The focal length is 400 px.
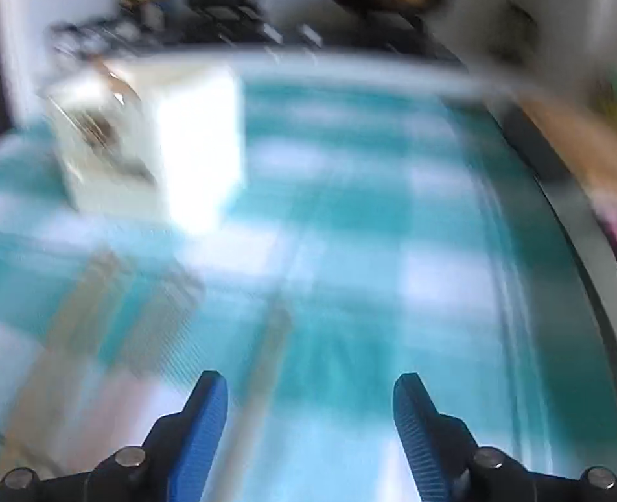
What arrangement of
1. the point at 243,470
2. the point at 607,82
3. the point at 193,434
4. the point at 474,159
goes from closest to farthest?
the point at 193,434 < the point at 243,470 < the point at 474,159 < the point at 607,82

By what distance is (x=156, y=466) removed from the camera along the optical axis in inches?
2.76

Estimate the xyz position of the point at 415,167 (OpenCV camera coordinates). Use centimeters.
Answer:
(12.7, -10.0, 45.6)

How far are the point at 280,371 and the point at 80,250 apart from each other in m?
0.22

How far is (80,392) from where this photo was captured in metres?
0.21

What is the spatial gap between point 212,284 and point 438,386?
0.18 metres

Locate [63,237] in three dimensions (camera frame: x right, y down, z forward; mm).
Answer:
(-237, -16, 335)

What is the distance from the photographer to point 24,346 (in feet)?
0.76

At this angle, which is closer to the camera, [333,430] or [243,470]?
[243,470]

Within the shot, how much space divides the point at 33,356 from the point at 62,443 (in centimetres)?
7.9

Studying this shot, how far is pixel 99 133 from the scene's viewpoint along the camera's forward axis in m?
0.29

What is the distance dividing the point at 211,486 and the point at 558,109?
0.63m

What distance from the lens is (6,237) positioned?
1.095ft

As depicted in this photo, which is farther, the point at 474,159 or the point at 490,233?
the point at 474,159

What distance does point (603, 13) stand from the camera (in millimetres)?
549

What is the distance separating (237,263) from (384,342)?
131 mm

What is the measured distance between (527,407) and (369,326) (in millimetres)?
121

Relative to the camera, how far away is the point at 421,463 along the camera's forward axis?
0.282 feet

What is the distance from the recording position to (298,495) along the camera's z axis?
17.4 centimetres

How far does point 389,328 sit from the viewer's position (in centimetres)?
26.5

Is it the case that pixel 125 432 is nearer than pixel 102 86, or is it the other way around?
pixel 125 432

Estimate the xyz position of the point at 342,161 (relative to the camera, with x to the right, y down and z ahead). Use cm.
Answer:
(4.0, -10.6, 46.0)

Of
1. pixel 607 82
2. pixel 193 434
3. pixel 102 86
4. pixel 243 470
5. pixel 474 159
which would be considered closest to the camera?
pixel 193 434
